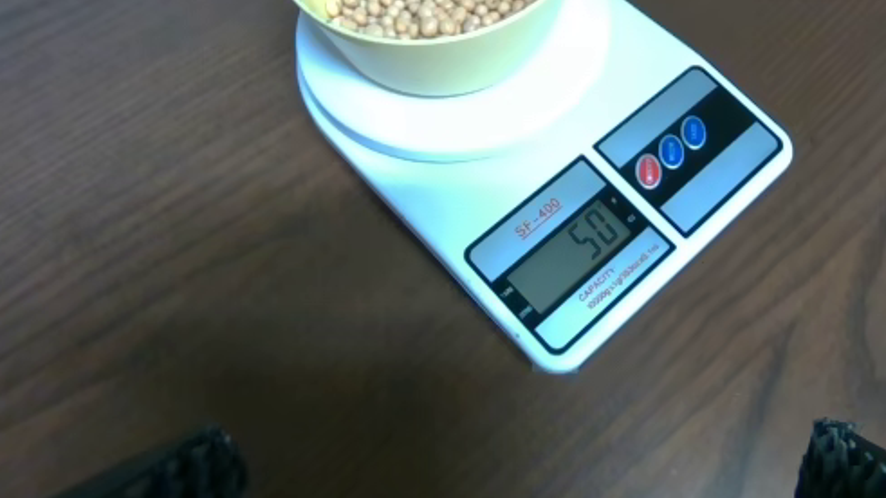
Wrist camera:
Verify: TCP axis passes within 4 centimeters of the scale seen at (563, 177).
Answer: yep
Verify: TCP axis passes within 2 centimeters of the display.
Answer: nope
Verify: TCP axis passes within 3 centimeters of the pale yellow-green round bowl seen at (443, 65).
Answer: nope
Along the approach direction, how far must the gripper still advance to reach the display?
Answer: 15 centimeters in the pointing direction.
